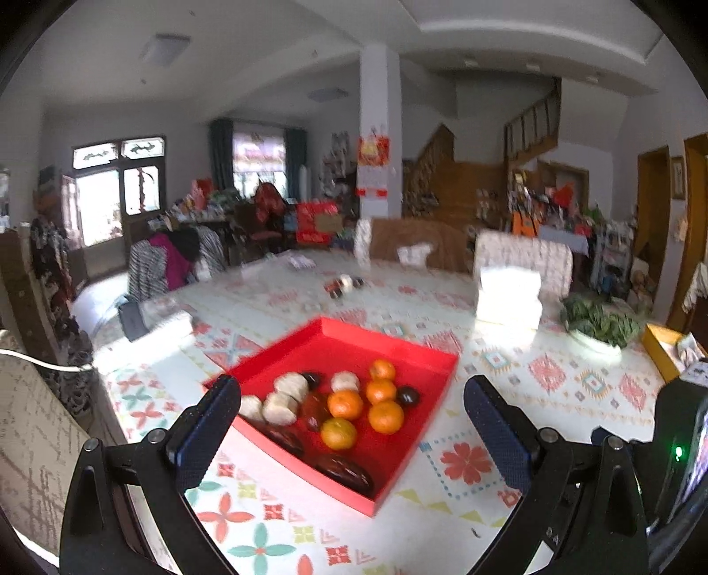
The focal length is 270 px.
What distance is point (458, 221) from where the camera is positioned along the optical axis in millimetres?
3504

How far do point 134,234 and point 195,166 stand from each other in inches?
72.91

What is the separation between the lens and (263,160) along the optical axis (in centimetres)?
565.4

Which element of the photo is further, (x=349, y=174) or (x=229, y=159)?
(x=229, y=159)

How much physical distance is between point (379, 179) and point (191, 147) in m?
4.292

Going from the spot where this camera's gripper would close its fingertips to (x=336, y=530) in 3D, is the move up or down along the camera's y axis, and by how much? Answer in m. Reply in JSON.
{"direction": "down", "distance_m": 0.151}

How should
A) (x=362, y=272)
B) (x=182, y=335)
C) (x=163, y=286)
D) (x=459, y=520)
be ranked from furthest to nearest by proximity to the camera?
(x=163, y=286), (x=362, y=272), (x=182, y=335), (x=459, y=520)

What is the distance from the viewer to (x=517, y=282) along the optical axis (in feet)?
1.579

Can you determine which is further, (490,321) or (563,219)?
(563,219)

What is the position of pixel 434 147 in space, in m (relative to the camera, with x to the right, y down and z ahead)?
(1.340, -2.480, 3.834)

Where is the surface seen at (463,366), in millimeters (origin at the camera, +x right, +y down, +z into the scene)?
(162, 100, 369)

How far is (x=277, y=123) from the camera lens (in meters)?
5.445

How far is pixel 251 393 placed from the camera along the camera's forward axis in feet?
1.016

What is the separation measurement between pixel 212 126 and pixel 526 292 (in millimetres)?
6176

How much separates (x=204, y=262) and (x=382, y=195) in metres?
2.037

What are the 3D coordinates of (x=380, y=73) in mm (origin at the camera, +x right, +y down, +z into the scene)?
(286, -2366, 2128)

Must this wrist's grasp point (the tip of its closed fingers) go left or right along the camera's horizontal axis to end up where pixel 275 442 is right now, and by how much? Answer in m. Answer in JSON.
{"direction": "left", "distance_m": 0.072}

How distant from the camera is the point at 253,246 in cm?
330.7

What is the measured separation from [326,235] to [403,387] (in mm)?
2748

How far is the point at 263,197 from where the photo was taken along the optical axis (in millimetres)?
3396

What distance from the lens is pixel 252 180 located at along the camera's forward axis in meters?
5.566

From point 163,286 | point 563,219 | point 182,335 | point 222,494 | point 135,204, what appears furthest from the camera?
point 135,204

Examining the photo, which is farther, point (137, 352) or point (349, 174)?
point (349, 174)

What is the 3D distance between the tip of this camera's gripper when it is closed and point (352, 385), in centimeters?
18.0

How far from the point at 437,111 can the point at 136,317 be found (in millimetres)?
5661

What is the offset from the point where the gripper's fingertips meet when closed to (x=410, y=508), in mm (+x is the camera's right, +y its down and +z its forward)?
(49, 144, 46)

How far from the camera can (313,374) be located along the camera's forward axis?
0.324 metres
